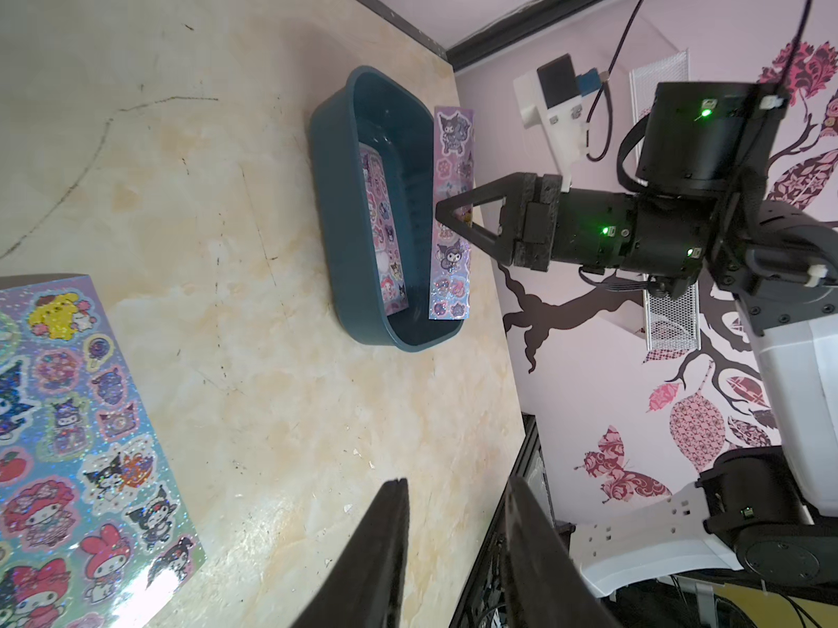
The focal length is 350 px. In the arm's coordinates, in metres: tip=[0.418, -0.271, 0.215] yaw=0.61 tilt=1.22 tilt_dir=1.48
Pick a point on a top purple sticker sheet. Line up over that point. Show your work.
Top purple sticker sheet: at (74, 548)
Going straight down, the gripper lands at: (129, 468)
Offset right in the picture ≈ -0.013 m
Offset up in the picture ≈ -0.031 m
Picture right, in the arm's axes = (cos(yaw), sin(yaw)) = (cos(0.61), sin(0.61)) = (0.820, 0.573)
Picture up, in the arm's axes = (-sin(yaw), cos(yaw)) = (-0.573, 0.820)
Move = offset right × picture right + offset up × picture up = -0.013 × (0.820, 0.573) + (-0.031) × (-0.573, 0.820) = (0.007, -0.033) m
New position = tip + move = (0.418, -0.271) + (0.007, -0.033) = (0.425, -0.304) m
Distance to move = √(0.007² + (-0.033)²) = 0.034 m
Already lined up (within 0.02 m)? 0.034 ≥ 0.02, so no
